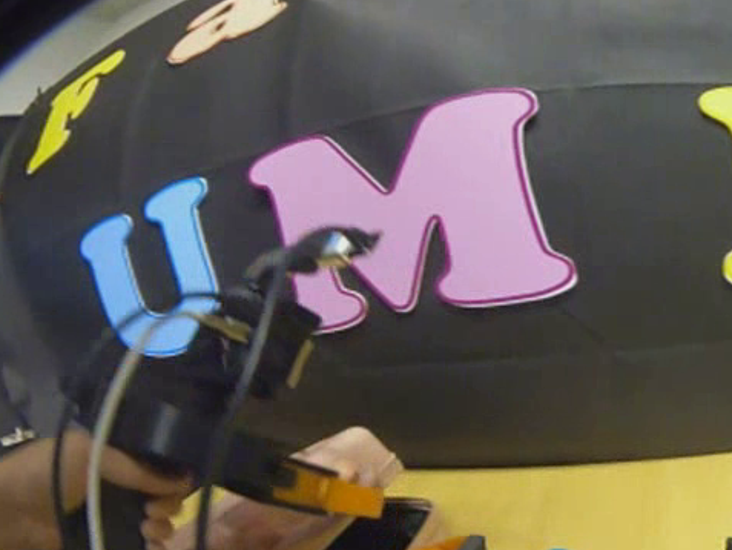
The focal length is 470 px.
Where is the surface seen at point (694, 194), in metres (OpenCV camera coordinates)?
(0.306, -0.110, 0.373)

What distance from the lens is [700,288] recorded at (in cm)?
38.8

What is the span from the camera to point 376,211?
0.538m

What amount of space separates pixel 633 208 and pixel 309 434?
58.9 cm

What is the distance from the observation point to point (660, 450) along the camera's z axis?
1.473ft

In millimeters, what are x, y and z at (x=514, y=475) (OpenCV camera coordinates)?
(197, 317, 569)

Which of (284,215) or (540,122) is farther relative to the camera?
(284,215)

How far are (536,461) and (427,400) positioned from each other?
17.8 cm

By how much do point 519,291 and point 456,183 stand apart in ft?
0.501

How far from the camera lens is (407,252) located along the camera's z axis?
0.531m

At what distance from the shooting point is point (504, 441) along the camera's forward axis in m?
0.550

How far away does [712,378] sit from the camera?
0.400 meters

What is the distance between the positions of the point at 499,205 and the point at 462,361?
0.704 feet

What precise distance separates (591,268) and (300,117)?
0.452 meters

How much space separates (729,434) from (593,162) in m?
0.413

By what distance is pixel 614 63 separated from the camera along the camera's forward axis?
397 mm

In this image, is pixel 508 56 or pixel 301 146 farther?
pixel 301 146

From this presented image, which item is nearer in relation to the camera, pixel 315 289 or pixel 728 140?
pixel 728 140

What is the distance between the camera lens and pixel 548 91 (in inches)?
16.97

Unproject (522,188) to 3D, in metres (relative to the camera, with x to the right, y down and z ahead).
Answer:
(0.152, -0.104, 0.456)

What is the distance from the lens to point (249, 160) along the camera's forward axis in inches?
25.22

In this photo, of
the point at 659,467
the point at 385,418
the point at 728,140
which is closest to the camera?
the point at 728,140

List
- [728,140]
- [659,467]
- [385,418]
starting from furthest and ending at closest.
[385,418] → [659,467] → [728,140]
